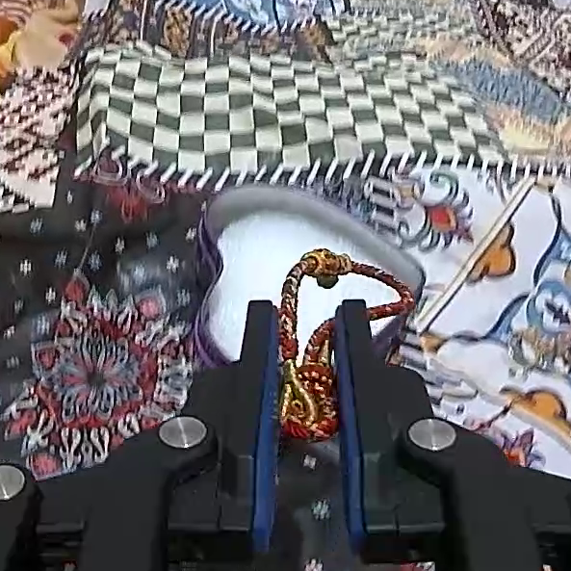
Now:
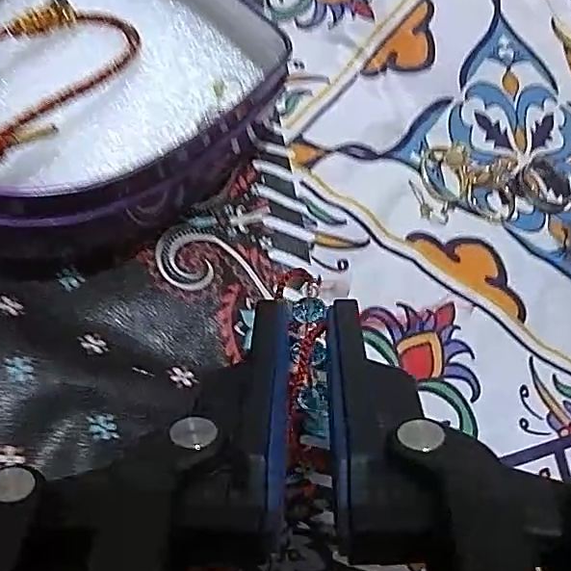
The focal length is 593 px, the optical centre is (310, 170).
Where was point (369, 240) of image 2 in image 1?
[476, 393]
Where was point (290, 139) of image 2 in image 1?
[421, 331]
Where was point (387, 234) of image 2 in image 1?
[488, 389]
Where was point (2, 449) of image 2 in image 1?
hidden
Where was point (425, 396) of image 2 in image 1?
hidden
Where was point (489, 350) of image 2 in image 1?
[554, 460]
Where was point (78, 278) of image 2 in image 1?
hidden
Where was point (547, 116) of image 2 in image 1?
out of view
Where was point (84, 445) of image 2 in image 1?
[309, 519]
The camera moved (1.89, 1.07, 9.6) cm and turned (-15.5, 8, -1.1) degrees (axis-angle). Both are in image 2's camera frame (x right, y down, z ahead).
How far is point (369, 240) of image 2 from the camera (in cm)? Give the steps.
In image 1: (476, 393)
Lens distortion: too large to triangulate
Estimated depth ≈ 16.8 cm
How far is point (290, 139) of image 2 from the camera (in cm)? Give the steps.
In image 1: (421, 331)
Lens distortion: too large to triangulate
Estimated depth ≈ 18.5 cm
